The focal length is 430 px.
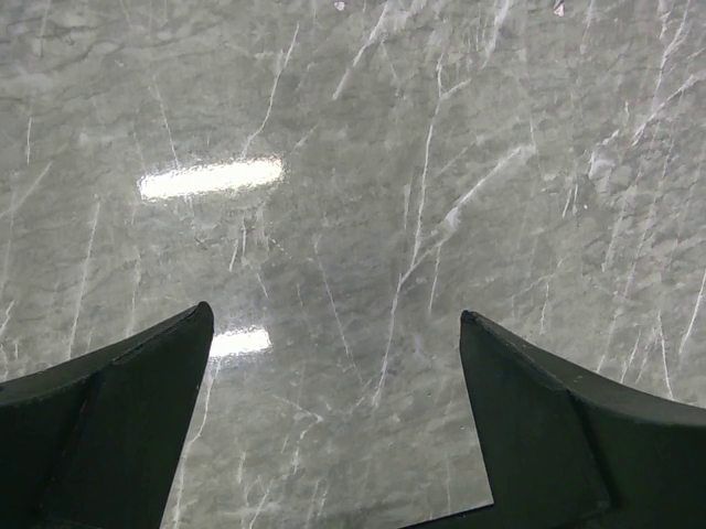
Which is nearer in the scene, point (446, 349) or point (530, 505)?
point (530, 505)

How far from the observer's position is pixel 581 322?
0.380 meters

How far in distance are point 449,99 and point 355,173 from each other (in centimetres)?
9.4

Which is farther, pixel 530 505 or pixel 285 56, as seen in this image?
pixel 285 56

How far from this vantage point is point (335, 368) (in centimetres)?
34.9

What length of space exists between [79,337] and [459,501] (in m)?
0.343

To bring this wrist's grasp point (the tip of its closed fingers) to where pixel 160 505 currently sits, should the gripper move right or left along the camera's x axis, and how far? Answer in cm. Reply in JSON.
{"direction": "left", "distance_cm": 4.5}

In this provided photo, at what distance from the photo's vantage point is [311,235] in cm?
33.2

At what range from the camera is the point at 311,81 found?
1.041 feet

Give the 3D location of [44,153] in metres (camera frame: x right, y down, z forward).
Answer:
(-0.212, -0.079, 0.295)

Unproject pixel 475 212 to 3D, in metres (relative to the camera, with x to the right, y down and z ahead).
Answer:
(0.101, -0.045, 0.351)

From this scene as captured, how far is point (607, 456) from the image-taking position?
0.063 metres

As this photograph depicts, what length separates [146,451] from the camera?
0.103m

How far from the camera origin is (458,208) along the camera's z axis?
348 mm

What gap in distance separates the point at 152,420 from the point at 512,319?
322mm

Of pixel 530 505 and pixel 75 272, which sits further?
pixel 75 272

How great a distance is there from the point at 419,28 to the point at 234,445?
0.356 m

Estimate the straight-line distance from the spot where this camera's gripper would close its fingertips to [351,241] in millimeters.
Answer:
192

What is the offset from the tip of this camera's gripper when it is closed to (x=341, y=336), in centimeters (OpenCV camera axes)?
(-0.2, 3.8, 19.7)

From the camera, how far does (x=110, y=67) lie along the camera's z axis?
0.295 metres

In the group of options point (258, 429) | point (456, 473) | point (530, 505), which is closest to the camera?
point (530, 505)

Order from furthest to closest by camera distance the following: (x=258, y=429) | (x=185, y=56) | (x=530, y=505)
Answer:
(x=258, y=429)
(x=185, y=56)
(x=530, y=505)

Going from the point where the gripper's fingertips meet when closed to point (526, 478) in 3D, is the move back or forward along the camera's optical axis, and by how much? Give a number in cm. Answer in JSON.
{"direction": "back", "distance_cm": 5.8}

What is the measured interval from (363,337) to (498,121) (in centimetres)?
20.4

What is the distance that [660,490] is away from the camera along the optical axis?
0.184 ft

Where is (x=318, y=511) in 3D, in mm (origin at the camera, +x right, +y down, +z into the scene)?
(-28, 207, 363)

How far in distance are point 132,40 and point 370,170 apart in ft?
0.618
